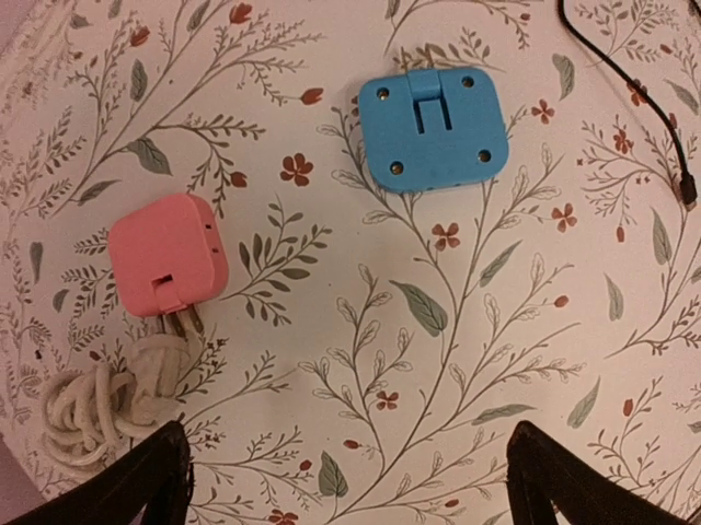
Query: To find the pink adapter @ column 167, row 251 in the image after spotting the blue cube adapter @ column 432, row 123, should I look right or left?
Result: left
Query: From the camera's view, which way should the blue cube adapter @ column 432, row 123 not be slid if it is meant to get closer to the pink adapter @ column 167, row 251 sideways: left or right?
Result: right
